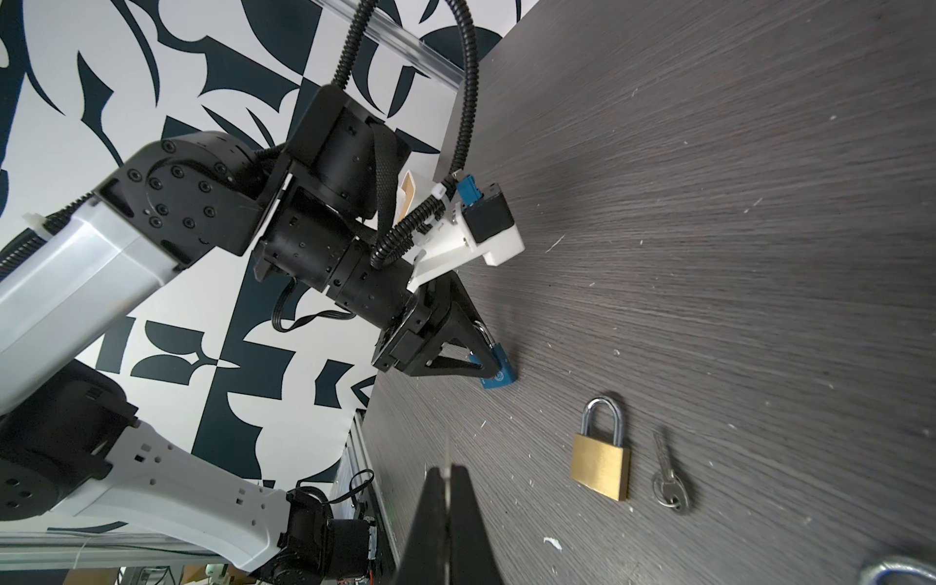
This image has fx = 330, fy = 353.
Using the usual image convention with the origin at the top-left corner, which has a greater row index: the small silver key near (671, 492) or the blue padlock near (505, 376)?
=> the small silver key
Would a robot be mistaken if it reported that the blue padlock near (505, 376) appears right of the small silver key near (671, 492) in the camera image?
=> yes
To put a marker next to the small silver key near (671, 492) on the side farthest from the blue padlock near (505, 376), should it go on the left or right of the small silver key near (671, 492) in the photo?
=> right
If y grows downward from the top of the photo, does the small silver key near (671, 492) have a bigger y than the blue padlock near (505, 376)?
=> yes
